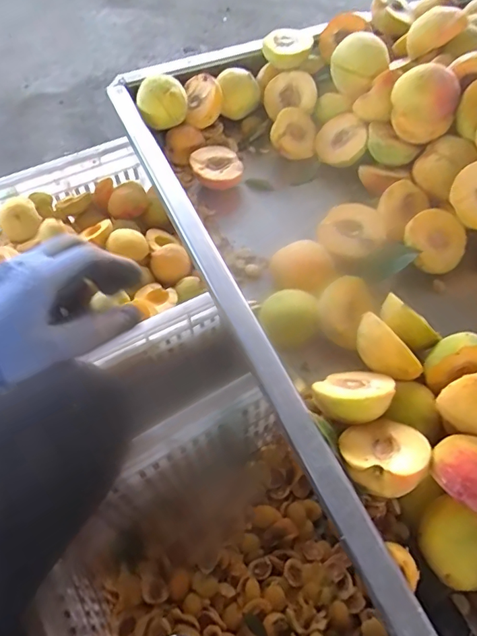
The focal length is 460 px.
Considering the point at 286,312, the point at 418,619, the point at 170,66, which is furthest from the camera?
the point at 170,66

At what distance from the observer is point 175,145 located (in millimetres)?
539

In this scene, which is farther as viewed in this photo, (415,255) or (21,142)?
(21,142)

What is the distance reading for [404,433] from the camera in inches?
13.21

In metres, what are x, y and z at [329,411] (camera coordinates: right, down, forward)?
(0.069, 0.071, 0.352)

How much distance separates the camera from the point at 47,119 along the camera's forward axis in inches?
51.12

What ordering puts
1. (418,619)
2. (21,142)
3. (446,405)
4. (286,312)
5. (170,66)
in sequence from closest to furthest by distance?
(418,619)
(446,405)
(286,312)
(170,66)
(21,142)

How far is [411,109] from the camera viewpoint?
1.547ft

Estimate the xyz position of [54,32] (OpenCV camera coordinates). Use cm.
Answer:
(-58.7, -91.1, 148.0)

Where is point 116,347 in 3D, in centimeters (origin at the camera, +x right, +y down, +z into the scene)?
(-15.7, 3.8, 59.7)

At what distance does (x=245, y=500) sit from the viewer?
0.710 m

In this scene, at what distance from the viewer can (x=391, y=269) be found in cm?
43.6

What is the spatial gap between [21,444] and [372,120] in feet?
1.618

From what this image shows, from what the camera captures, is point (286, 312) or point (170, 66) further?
point (170, 66)

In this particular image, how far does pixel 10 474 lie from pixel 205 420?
0.209m

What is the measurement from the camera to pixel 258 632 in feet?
1.937

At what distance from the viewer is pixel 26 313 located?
291 millimetres

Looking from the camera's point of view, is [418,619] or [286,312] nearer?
[418,619]

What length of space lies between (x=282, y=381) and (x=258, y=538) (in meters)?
0.427

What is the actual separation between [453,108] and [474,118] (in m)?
0.024

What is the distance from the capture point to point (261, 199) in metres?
0.527

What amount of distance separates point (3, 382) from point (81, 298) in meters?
0.081

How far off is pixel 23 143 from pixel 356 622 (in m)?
1.329
